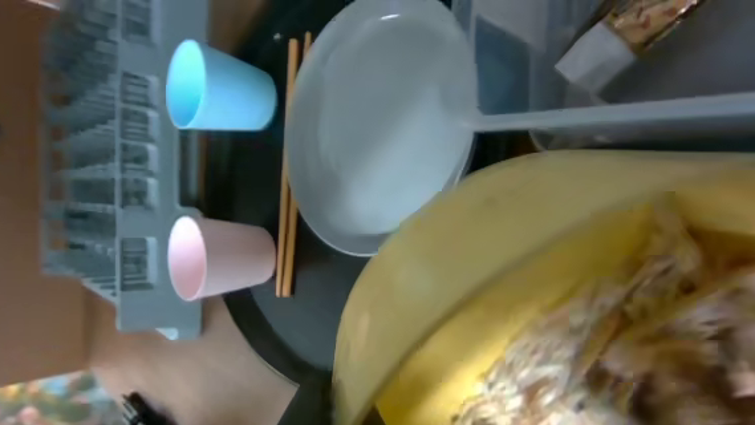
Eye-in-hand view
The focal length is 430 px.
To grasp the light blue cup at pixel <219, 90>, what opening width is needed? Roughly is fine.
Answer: Just about 66 mm.
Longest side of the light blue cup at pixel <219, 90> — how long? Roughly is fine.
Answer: Around 103 mm, longest side.
